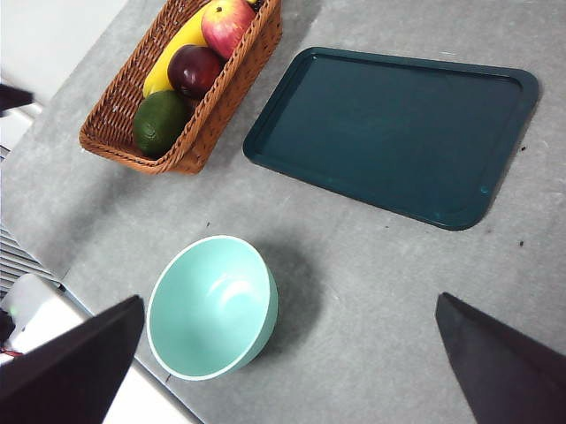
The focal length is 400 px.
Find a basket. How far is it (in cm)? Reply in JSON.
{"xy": [104, 136], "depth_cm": 53.1}
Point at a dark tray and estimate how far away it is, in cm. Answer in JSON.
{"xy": [411, 137], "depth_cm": 37.9}
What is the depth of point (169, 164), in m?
0.422
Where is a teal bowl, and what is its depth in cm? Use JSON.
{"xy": [213, 302], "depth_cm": 38.5}
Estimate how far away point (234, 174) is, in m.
0.458
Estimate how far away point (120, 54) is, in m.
0.687
